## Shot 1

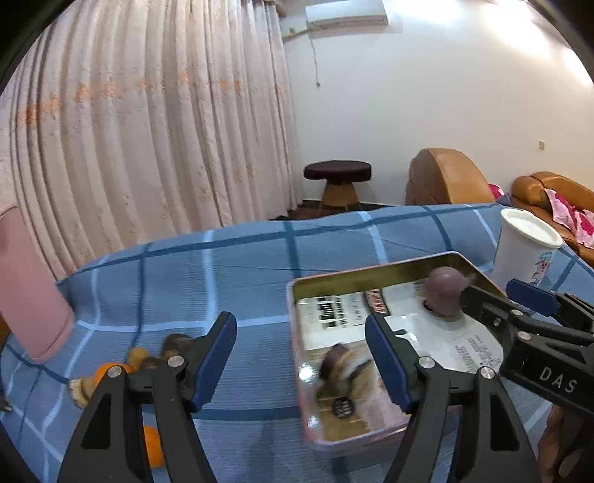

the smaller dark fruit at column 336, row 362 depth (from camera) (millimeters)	145
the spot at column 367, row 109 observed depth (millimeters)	1899
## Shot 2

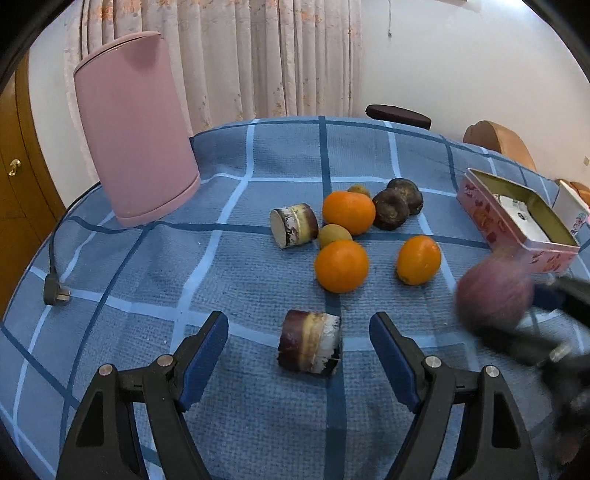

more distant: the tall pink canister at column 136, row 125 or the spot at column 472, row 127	spot at column 472, row 127
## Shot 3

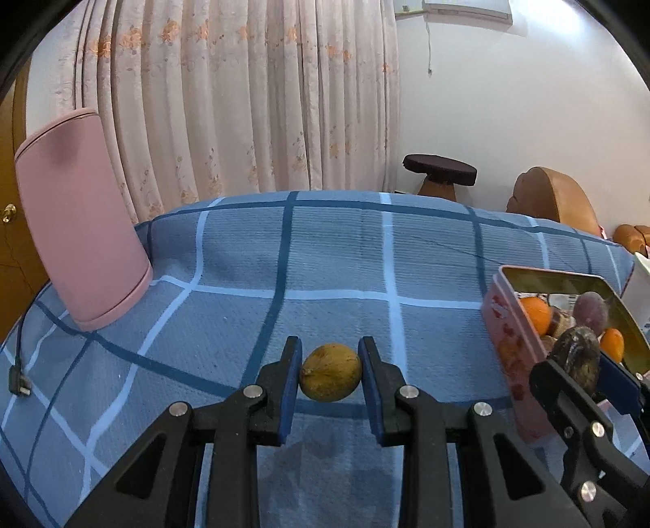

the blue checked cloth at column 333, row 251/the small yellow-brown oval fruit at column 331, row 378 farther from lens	blue checked cloth
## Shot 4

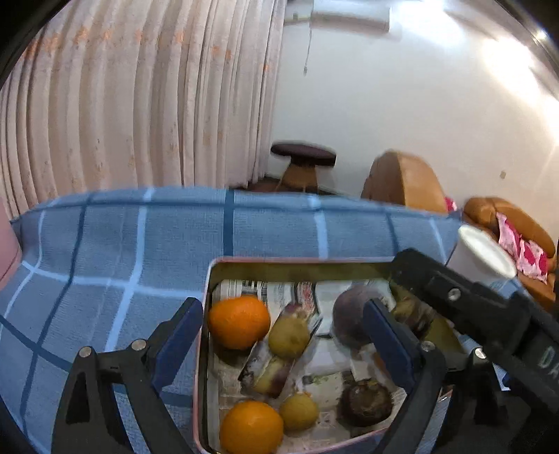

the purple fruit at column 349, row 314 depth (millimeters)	157
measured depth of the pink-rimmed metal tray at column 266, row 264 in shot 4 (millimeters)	187
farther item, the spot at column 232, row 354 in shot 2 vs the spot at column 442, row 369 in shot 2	spot at column 232, row 354 in shot 2
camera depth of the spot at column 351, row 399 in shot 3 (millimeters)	147
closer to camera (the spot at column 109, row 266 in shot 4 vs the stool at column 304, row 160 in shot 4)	spot at column 109, row 266 in shot 4
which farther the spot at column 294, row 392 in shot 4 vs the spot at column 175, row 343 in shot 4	spot at column 294, row 392 in shot 4
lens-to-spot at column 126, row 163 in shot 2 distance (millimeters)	180
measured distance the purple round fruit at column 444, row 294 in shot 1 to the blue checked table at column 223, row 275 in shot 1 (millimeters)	241
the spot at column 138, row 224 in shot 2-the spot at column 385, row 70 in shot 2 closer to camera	spot at column 138, row 224 in shot 2
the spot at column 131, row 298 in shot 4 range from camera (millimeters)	169
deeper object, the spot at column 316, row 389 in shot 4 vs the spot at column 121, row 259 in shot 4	spot at column 121, row 259 in shot 4
